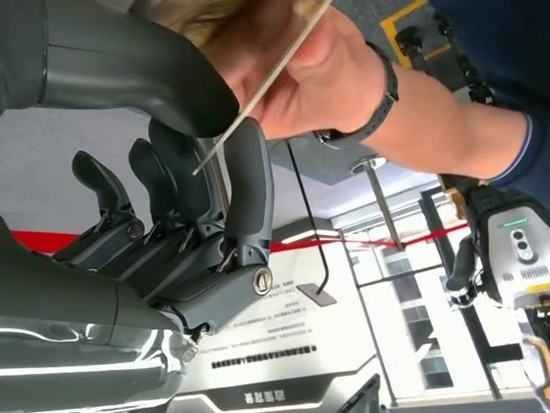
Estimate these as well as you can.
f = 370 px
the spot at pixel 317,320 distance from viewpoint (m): 5.42
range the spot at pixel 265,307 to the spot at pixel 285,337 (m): 0.54
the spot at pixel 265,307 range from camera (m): 5.71
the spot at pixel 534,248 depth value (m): 1.59
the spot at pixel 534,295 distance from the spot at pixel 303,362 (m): 4.19
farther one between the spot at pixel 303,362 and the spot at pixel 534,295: spot at pixel 303,362
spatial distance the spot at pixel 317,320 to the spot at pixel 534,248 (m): 4.13
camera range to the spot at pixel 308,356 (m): 5.31
